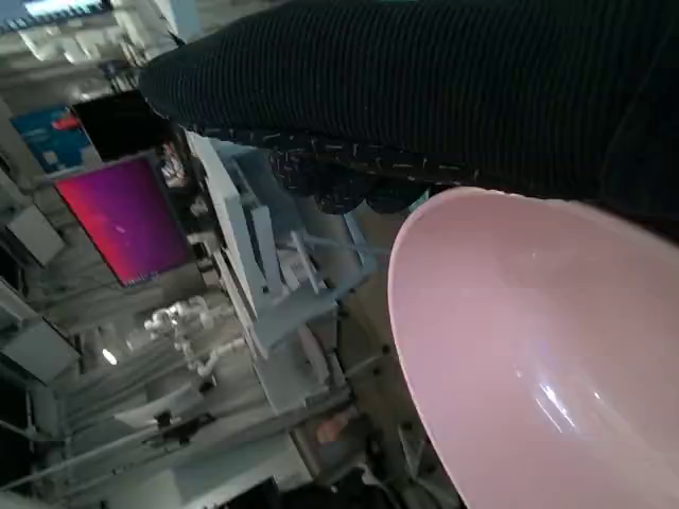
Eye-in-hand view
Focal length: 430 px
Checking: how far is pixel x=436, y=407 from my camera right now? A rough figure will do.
21 centimeters
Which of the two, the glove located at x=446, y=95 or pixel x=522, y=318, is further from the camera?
pixel x=522, y=318
